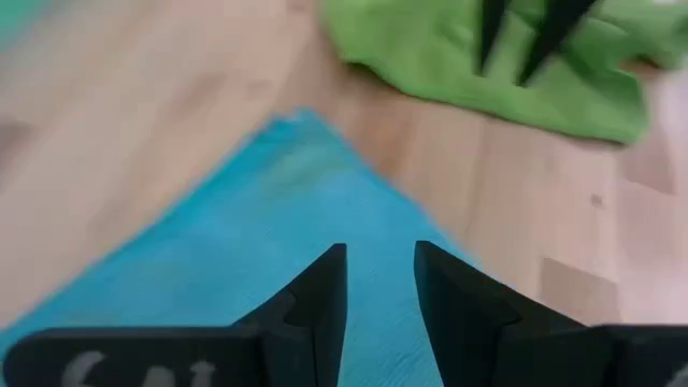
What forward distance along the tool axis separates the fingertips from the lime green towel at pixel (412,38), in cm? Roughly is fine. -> 16
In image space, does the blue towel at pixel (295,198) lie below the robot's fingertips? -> no
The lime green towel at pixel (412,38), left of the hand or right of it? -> right
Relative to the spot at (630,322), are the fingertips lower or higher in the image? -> higher
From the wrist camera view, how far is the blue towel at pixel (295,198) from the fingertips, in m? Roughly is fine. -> 0.07
